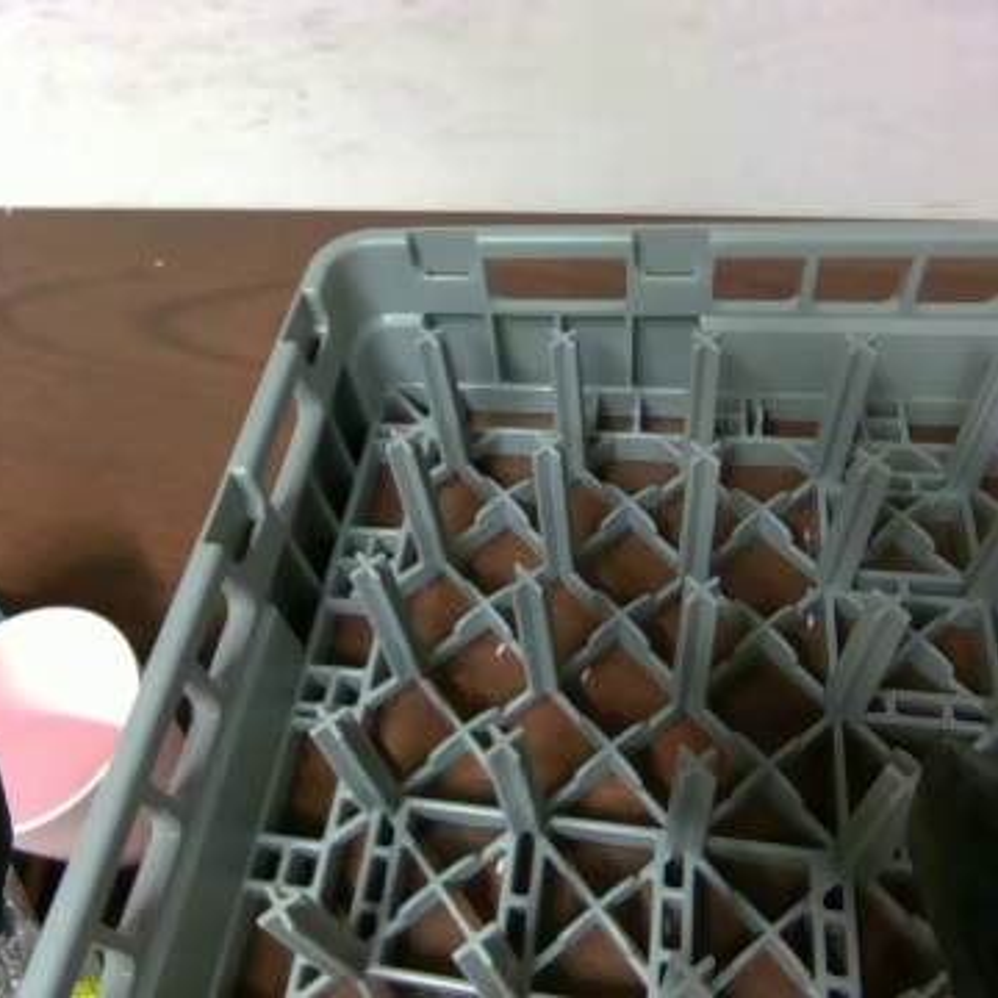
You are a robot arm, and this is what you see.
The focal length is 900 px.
Which half of a non-mirrored copy of this photo contains the pink cup at (29, 702), right or left? -> Left
If the pink cup at (29, 702) were pushed directly away from the centre of the photo, which way would it move in the image, left or right? -> Left
